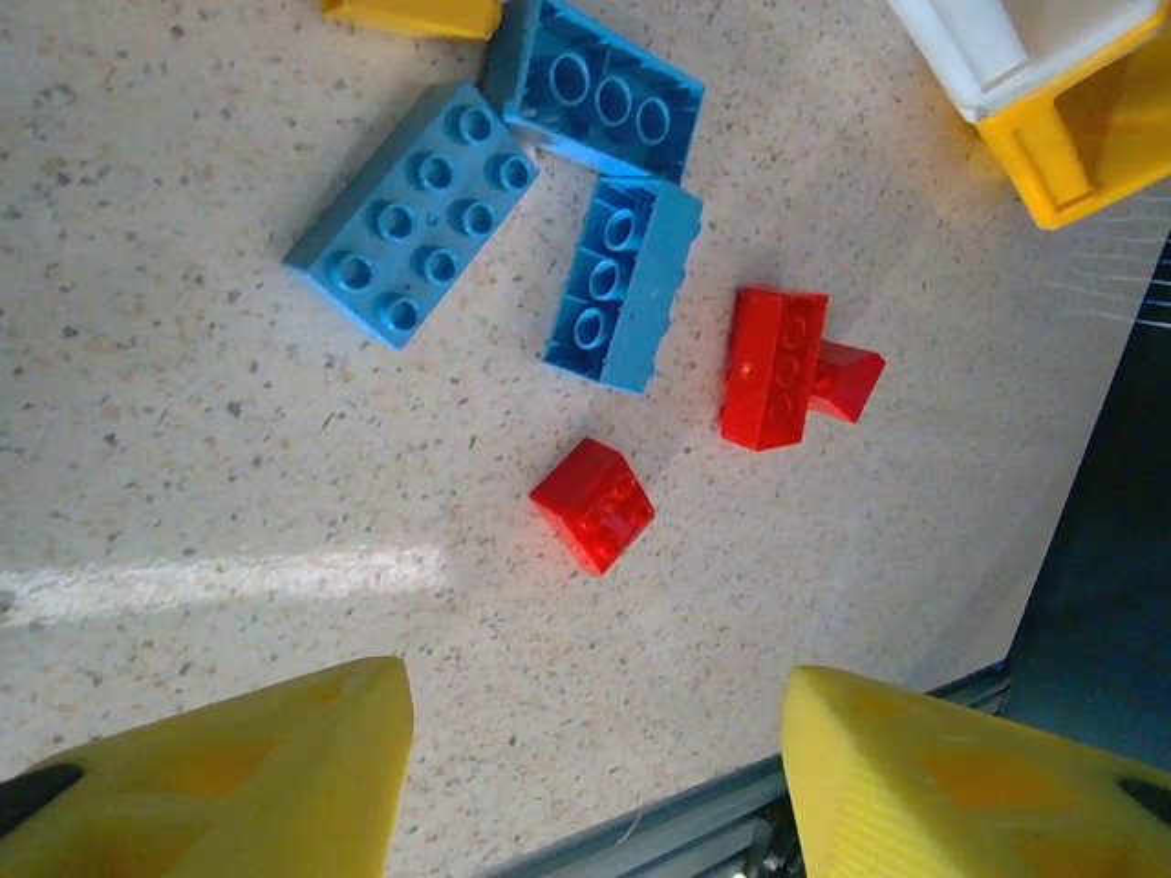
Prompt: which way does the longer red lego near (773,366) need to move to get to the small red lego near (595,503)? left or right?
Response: Left.

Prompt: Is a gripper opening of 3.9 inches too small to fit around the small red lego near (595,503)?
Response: No.

